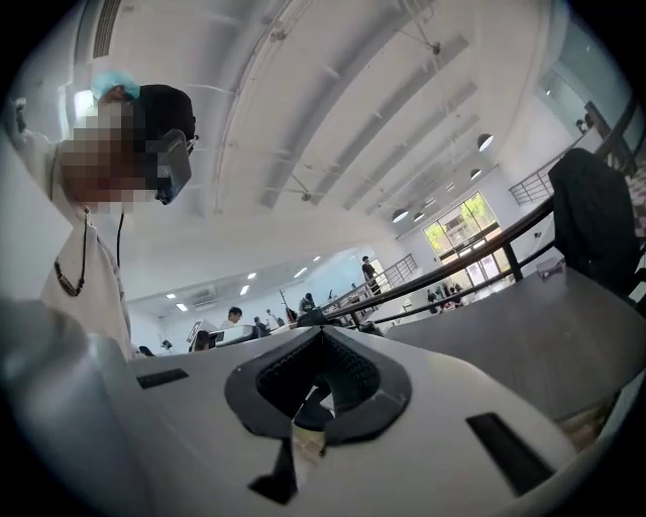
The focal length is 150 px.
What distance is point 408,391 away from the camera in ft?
0.146

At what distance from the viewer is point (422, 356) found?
0.060 m

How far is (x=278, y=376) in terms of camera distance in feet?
0.222

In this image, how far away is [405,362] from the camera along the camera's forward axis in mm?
60

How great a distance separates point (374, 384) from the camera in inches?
2.21

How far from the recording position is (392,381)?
2.00 inches

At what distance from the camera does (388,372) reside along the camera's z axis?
5.6 cm

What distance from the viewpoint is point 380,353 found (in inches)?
2.74
